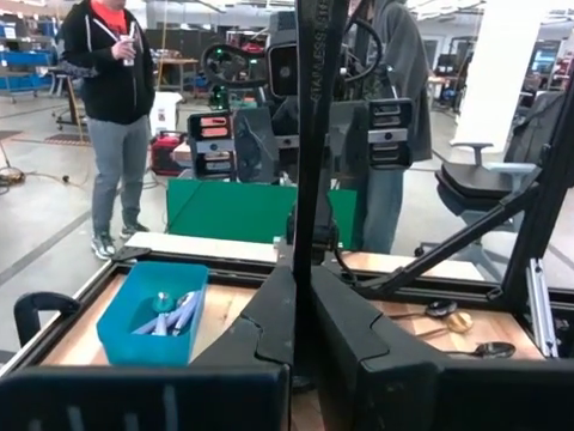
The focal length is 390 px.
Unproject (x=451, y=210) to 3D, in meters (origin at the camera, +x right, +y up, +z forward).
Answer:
(0.935, 0.031, 2.267)

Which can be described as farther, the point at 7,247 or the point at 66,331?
the point at 7,247

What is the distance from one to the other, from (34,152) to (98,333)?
16.802ft

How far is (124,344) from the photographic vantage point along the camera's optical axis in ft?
1.636

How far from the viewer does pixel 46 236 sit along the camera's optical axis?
272.4 centimetres

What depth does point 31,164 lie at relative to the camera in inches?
166.15

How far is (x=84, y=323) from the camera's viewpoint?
59.0cm

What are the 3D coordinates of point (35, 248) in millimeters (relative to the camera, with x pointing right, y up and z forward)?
(-1738, -227, 2553)

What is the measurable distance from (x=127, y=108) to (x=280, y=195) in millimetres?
1097

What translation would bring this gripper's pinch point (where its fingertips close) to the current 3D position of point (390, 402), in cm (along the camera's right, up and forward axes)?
(1.0, -0.4, -6.0)

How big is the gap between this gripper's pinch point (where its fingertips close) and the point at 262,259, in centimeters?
69.4

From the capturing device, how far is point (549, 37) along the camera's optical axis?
15.331ft

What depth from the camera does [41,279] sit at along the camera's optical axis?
2220mm

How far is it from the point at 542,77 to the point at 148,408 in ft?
19.268

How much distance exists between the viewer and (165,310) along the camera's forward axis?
627 mm

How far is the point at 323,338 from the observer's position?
79mm

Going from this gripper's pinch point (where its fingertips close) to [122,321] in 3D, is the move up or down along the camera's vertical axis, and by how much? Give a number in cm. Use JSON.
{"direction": "down", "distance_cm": 14.1}

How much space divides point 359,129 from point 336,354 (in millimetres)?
263

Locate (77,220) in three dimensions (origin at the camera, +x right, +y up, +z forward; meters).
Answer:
(-1.679, -0.043, 2.988)

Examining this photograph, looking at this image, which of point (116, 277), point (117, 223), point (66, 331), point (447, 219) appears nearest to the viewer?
point (66, 331)

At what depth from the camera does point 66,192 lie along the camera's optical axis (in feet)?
11.610

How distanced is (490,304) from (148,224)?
2.678m

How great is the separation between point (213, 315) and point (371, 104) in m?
0.452

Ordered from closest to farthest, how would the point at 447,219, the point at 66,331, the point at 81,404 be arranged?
the point at 81,404 < the point at 66,331 < the point at 447,219

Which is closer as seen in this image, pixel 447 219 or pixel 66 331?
pixel 66 331

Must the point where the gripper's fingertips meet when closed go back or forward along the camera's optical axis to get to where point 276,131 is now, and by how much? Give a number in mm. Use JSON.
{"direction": "forward", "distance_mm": 216}

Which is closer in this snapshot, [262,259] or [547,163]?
[547,163]
